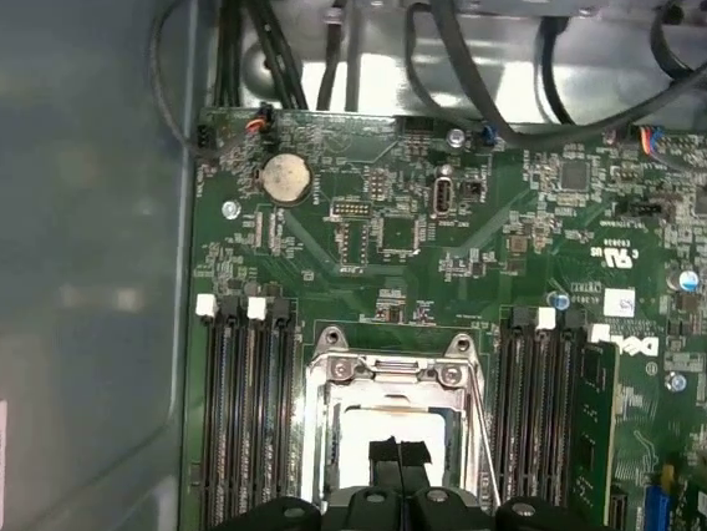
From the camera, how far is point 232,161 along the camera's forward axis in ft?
0.708

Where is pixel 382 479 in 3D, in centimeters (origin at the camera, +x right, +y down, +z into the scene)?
(0.8, 5.6, 12.8)

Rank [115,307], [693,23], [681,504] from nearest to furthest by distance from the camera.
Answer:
1. [115,307]
2. [681,504]
3. [693,23]

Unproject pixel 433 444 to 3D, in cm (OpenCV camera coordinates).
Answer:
(3.3, 7.4, 20.2)

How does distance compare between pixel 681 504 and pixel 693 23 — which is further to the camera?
pixel 693 23

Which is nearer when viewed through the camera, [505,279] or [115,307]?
[115,307]

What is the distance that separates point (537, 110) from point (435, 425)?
147 mm

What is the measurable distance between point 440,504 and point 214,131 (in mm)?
173

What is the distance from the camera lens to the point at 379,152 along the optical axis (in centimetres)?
21.3

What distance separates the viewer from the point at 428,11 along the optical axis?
8.84 inches

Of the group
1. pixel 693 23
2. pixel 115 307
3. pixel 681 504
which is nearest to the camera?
pixel 115 307

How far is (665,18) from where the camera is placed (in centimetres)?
22.1

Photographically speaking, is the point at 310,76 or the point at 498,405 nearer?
the point at 498,405

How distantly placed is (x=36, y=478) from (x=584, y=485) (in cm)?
18.9

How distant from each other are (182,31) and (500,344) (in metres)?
0.183

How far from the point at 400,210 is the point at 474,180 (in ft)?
0.114

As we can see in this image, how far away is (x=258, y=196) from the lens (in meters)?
0.215

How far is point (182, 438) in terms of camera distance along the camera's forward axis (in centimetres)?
21.8

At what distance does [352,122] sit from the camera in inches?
8.41

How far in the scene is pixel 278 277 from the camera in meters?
0.215

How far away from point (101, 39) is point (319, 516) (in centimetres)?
14.1

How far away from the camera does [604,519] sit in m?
0.175

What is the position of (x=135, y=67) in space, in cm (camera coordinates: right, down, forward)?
(-7.2, -6.5, 16.4)
